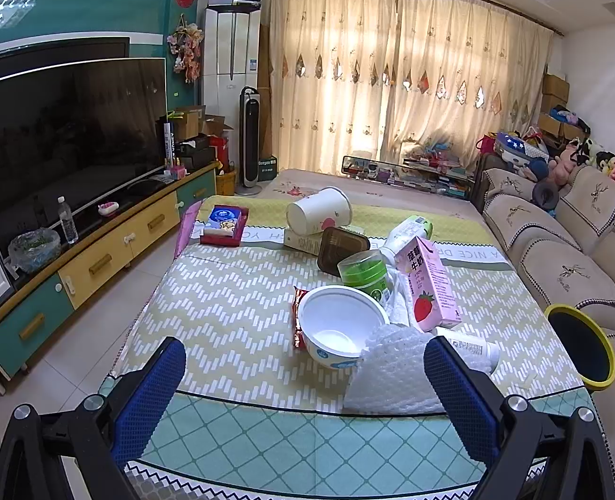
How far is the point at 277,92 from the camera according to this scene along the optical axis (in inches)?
107.82

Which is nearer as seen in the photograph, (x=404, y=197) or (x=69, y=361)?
(x=69, y=361)

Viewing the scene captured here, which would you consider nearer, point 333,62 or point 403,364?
point 403,364

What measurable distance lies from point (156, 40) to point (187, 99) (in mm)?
693

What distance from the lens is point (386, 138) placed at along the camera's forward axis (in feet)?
9.347

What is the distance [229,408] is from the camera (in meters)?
0.247

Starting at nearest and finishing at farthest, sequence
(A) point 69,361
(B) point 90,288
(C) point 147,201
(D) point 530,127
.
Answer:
(A) point 69,361 → (B) point 90,288 → (C) point 147,201 → (D) point 530,127

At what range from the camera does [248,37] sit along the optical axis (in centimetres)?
214.2

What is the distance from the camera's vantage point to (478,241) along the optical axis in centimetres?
54.8

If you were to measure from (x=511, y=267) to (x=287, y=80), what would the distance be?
112.97 inches

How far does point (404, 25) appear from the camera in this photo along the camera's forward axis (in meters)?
2.119

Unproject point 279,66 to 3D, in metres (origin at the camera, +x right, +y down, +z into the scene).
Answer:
(-0.283, -1.898, 2.593)

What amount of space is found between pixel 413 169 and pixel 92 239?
2673mm

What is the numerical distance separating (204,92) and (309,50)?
44.64 inches

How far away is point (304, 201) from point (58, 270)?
1268mm

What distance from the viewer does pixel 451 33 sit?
201.4cm

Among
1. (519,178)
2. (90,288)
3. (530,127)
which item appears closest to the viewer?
(90,288)

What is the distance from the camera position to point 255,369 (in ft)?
0.955

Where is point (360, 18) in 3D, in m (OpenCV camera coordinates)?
(0.536, -2.293, 2.184)

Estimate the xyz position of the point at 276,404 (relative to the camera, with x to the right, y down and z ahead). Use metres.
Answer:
(-0.030, 0.150, 0.257)

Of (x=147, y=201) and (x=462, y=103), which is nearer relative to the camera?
(x=147, y=201)

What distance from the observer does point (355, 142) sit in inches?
114.87

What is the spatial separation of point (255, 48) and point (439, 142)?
205.1 cm
